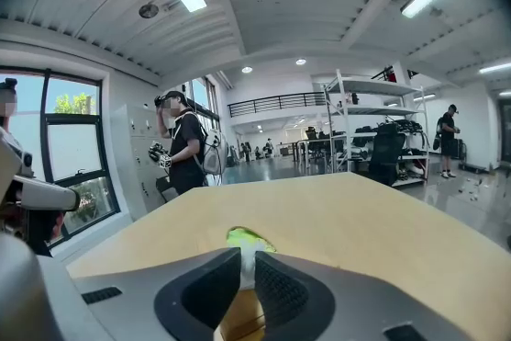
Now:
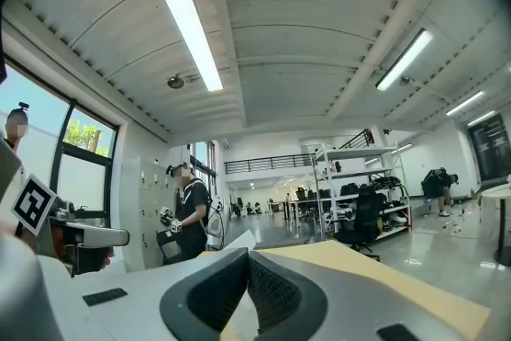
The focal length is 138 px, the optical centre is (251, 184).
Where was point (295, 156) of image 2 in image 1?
[306, 94]
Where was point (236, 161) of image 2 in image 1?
[240, 102]
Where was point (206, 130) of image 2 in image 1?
[199, 64]
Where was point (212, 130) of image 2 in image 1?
[205, 62]
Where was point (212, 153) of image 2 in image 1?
[213, 96]
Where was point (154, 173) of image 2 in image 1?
[145, 118]
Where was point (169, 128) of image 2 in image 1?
[157, 70]
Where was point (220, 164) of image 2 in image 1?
[223, 107]
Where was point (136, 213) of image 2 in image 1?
[131, 163]
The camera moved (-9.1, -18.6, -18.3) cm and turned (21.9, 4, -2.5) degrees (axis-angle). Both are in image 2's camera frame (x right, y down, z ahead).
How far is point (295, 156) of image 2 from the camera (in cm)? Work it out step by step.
In image 1: (306, 94)
Lens distortion: too large to triangulate
Estimated depth: about 478.4 cm
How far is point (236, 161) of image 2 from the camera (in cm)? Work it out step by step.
In image 1: (240, 102)
Lens distortion: too large to triangulate
Estimated depth: about 483.8 cm
